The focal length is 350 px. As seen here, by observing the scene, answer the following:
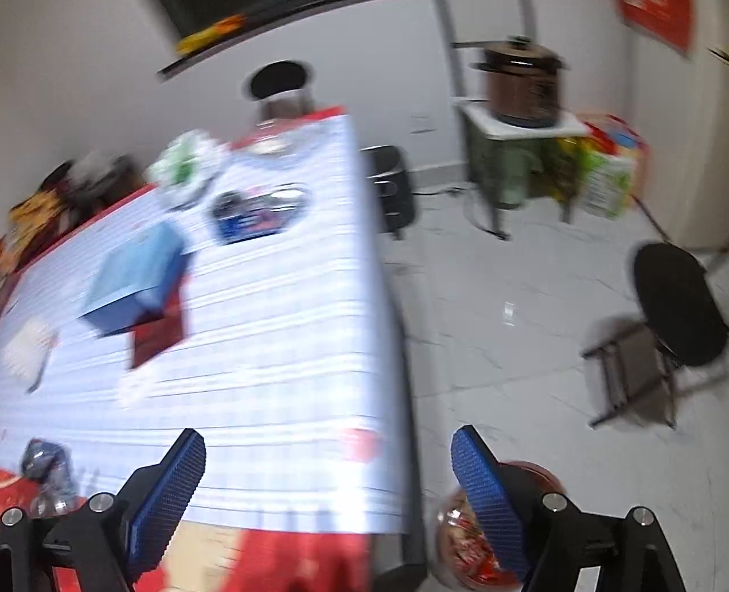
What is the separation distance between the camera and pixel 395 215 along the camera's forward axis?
1.35 metres

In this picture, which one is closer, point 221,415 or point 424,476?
point 221,415

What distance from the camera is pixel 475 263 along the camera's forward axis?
1.24m

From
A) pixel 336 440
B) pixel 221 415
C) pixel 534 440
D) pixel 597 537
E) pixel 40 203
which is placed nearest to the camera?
pixel 597 537

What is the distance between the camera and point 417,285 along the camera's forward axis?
1.24 metres

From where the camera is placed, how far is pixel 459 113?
1299mm

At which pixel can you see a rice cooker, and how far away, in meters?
(521, 88), 0.848 meters

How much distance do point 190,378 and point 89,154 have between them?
4.515ft

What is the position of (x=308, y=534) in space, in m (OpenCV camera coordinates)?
(-0.032, 0.149, 0.184)

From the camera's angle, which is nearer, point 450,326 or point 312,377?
point 312,377

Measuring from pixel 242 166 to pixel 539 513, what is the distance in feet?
1.95

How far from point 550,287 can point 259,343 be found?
3.587 ft

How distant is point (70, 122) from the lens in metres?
1.02

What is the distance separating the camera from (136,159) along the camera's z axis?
1258 mm

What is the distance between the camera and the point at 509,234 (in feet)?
4.22

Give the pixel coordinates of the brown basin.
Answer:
(472,532)

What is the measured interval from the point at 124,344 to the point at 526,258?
1239mm

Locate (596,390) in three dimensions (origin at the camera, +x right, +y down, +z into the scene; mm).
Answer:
(689, 250, 847)

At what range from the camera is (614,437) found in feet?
2.45
